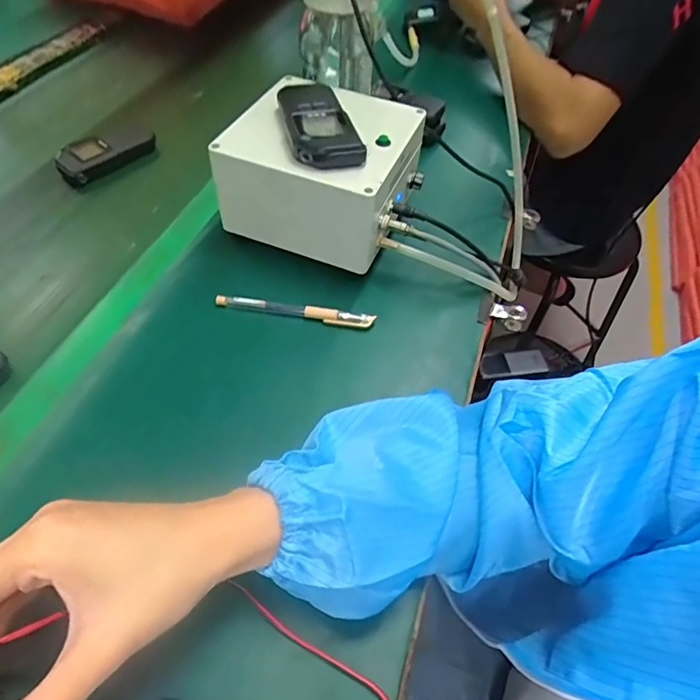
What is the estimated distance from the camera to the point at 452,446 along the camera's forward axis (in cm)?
30.9

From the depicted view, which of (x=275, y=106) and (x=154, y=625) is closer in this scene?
(x=154, y=625)

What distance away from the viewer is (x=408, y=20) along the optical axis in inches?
33.22

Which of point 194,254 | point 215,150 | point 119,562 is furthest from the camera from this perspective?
point 194,254

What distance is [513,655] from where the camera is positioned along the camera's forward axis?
0.324 meters

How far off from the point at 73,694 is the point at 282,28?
3.301 feet

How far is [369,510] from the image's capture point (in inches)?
10.47

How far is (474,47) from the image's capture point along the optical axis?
82.9 cm

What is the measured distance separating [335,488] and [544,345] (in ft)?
2.437

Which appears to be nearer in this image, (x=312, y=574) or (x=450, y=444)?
(x=312, y=574)

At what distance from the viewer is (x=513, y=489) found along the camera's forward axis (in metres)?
0.303

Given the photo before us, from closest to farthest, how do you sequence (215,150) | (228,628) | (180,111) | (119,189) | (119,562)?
(119,562) < (228,628) < (215,150) < (119,189) < (180,111)

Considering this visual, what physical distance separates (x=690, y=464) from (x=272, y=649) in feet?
0.849

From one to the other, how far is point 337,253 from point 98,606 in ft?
1.114

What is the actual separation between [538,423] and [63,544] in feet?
0.876

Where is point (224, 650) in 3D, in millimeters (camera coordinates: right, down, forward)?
(-77, 184, 303)

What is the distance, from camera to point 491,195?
0.558m

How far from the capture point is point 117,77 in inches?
29.44

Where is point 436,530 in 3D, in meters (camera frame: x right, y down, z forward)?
(0.050, 0.103, 0.283)

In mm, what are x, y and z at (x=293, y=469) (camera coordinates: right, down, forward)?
(-32, 69, 283)

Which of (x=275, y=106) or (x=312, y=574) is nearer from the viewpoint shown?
(x=312, y=574)

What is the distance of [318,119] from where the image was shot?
435 mm

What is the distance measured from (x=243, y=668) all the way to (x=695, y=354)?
0.314m
